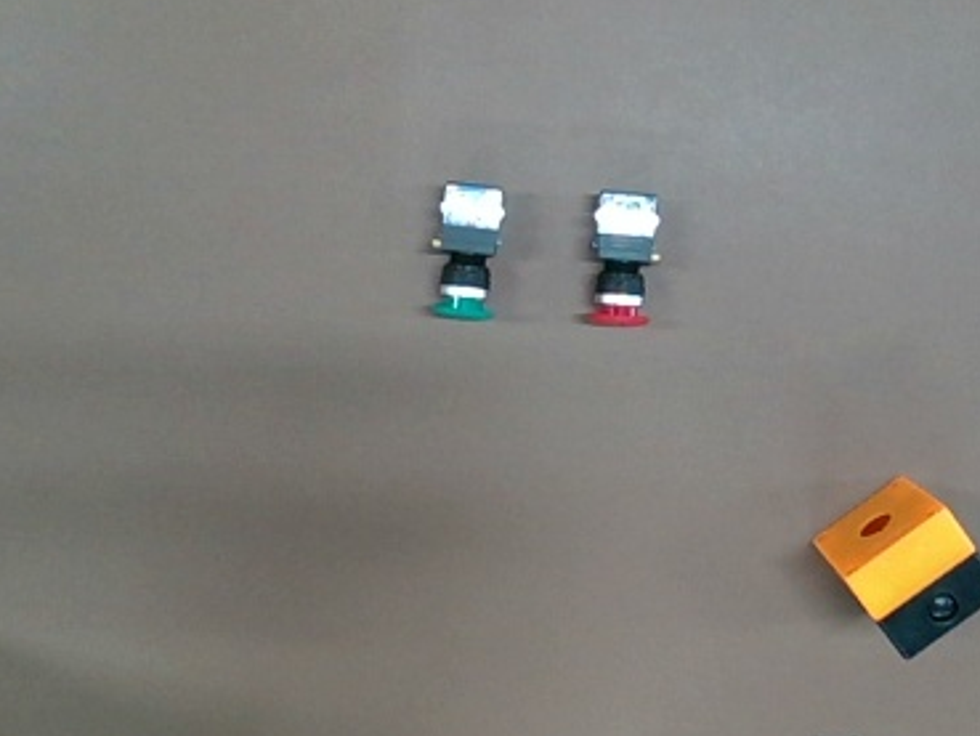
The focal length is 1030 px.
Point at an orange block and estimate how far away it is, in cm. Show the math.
Pixel: (898, 540)
Edge pixels: (844, 582), (945, 508)
Span in the image = √((945 - 844)² + (582 - 508)²) = 125 px
True span ≈ 7.1 cm
Depth = focal length · true span / span in the image = 1030 · 7.1 / 125 = 58.5 cm
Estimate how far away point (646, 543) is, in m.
0.66
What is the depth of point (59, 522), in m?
0.65
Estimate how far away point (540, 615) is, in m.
0.67
